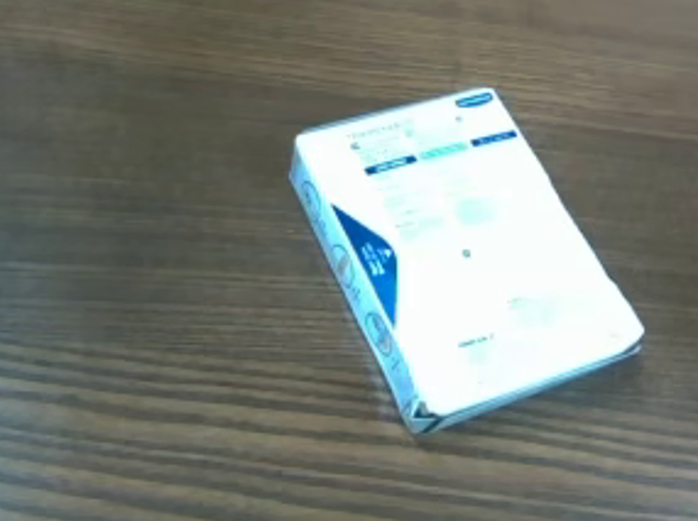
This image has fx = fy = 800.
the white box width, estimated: 8.0 centimetres
